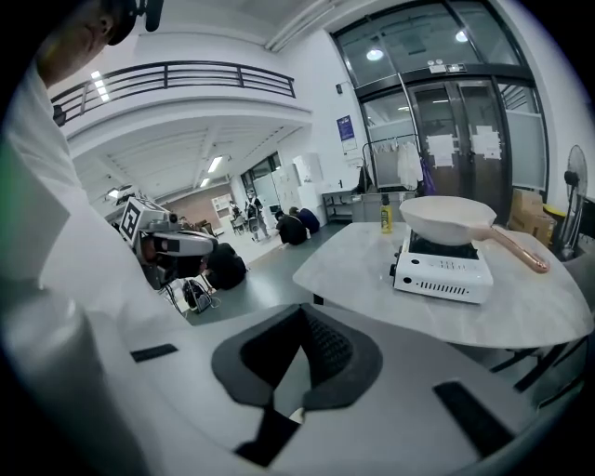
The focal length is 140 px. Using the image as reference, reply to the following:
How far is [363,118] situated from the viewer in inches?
85.31

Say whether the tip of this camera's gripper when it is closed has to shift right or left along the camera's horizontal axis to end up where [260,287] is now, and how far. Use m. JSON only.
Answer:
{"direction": "left", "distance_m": 0.508}

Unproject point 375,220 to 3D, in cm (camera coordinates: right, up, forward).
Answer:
(129.3, 27.7, 231.7)

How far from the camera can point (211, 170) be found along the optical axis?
348.2 cm

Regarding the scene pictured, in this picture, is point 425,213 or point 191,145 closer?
point 425,213

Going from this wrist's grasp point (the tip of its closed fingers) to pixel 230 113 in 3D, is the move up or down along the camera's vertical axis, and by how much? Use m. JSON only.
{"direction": "up", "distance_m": 1.953}

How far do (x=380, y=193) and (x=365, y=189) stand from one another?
408mm

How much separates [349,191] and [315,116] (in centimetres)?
186.4

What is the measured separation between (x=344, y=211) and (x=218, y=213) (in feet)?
16.284

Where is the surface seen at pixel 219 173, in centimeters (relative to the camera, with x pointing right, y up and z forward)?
(-314.3, 242.7, 471.4)

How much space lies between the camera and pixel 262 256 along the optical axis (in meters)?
2.577

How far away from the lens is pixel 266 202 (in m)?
5.303

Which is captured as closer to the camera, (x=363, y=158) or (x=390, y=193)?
(x=390, y=193)

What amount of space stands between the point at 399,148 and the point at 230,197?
5990 mm

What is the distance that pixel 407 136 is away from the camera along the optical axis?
5.928 ft

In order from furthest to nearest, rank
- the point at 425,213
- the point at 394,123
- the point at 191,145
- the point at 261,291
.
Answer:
the point at 191,145 > the point at 394,123 > the point at 261,291 > the point at 425,213

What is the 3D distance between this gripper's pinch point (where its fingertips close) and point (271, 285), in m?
1.699

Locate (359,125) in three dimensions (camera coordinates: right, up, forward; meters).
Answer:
(1.053, 2.025, 2.087)

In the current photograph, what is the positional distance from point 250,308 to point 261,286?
35.0 cm

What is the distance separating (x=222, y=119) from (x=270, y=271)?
8.195ft

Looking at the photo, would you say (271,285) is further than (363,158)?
No

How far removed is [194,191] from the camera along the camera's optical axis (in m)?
4.668

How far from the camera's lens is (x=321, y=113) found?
241.8 cm

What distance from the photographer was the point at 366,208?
234.7 centimetres

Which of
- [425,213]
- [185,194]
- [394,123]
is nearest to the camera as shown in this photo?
[425,213]

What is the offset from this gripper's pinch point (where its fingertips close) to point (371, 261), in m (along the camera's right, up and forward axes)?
(0.273, -0.043, 0.397)

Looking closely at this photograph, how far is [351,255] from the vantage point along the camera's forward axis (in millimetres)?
583
